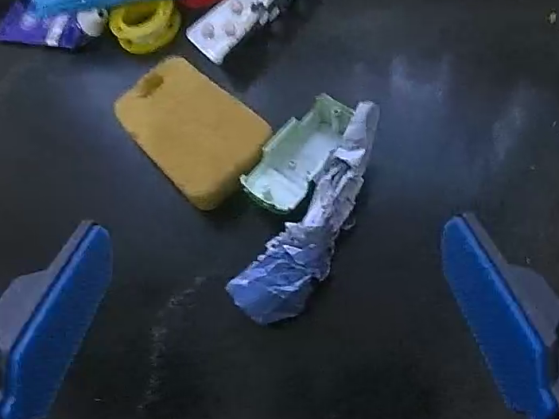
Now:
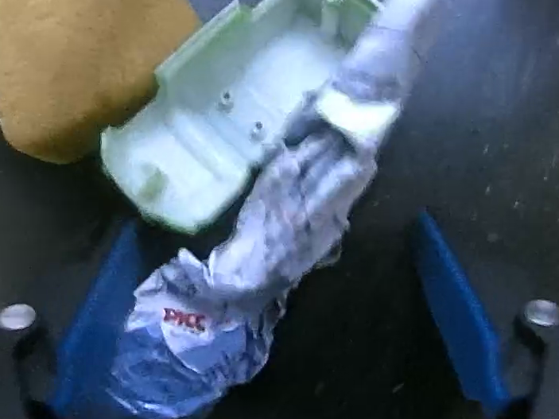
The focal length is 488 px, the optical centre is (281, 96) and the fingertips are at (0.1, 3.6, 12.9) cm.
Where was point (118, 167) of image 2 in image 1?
[252, 187]
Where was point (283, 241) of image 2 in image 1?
[329, 206]
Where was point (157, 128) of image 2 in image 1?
[264, 175]
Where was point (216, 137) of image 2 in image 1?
[290, 180]
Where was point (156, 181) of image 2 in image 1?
[268, 192]
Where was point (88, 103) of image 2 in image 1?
[228, 167]
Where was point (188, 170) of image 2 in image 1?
[281, 190]
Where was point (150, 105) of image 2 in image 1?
[260, 164]
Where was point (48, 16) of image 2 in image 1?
[193, 133]
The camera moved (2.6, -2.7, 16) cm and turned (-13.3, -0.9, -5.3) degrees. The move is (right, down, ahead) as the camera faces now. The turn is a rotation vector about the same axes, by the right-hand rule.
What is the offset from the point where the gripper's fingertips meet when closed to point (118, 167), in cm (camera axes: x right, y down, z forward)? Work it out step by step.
In image 1: (252, 187)
Lens distortion: small
With the camera's turn undone = (252, 187) rotated by (13.3, 0.9, 5.3) degrees = (257, 70)
Shift in x = 257 - 118 = 139 px
Pixels from centre = 257 - 281 = -24 px
Depth = (focal length × move right - pixels from centre × move ahead) / shift = (488 × 2.6 - (-24) × 16) / 139 = (1268.8 - (-384)) / 139 = 1652.8 / 139 = 11.9 cm
Right of the camera = (x - centre x) × depth / focal length = (118 - 281) × 11.9 / 488 = -4.0 cm
Down from the camera = (y - centre y) × depth / focal length = (167 - 96) × 11.9 / 488 = 1.7 cm
From the fingertips = (right, down, depth) - fingertips = (-4.0, 1.7, 11.9) - (0.1, 3.6, 12.9) = (-4.1, -1.9, -1.0) cm
Between the fingers? no
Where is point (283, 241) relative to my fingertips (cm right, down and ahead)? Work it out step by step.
In image 1: (329, 206)
Lens distortion: small
With the camera's turn undone = (329, 206) rotated by (13.3, 0.9, 5.3) degrees = (331, 95)
Shift in y = 95 - 241 = -146 px
Pixels from centre = 95 - 96 = -1 px
Depth = (focal length × move down - pixels from centre × move ahead) / shift = (488 × (-2.7) - (-1) × 16) / (-146) = (-1317.6 - (-16)) / (-146) = -1301.6 / (-146) = 8.9 cm
Right of the camera = (x - centre x) × depth / focal length = (283 - 281) × 8.9 / 488 = 0.0 cm
Down from the camera = (y - centre y) × depth / focal length = (241 - 96) × 8.9 / 488 = 2.6 cm
From the fingertips = (right, down, depth) - fingertips = (0.0, 2.6, 8.9) - (0.1, 3.6, 12.9) = (-0.1, -1.0, -4.0) cm
Between the fingers? no
